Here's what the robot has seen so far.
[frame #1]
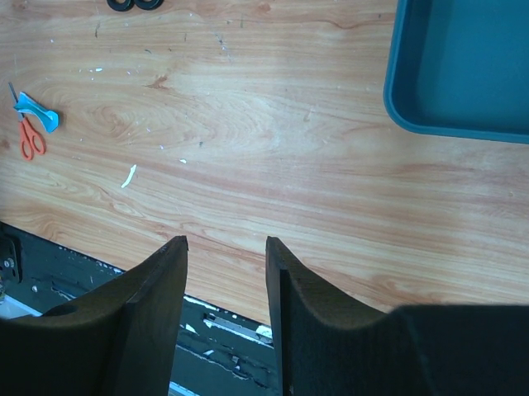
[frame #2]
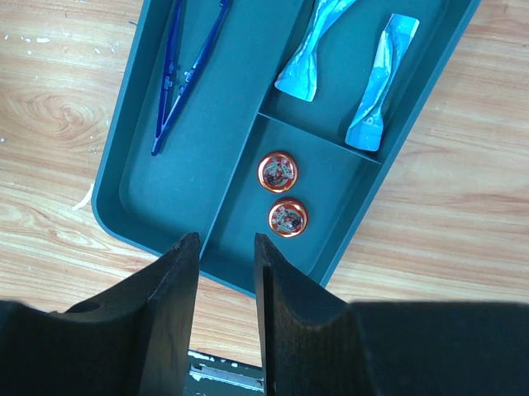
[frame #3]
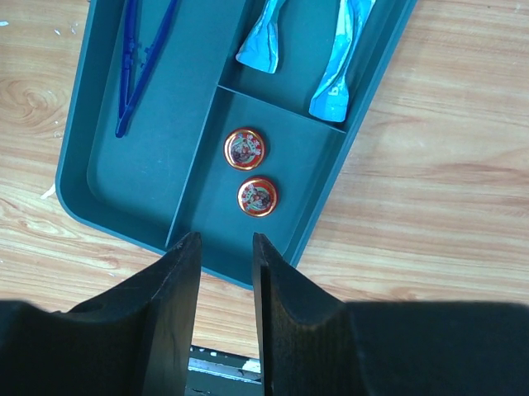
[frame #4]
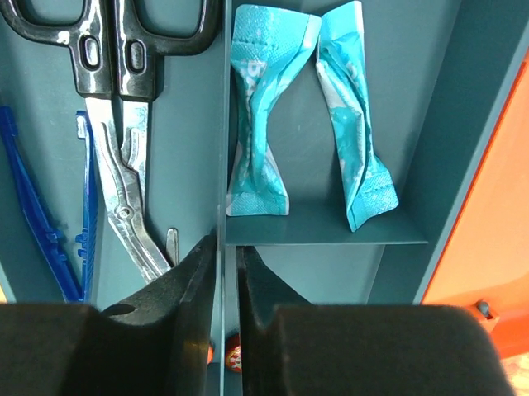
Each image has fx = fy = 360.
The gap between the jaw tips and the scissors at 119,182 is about 49 mm.
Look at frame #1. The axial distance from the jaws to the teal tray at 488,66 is 106 mm.
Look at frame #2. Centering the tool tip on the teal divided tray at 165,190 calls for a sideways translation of 45 mm left.
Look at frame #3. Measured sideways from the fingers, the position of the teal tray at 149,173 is 54 mm left.
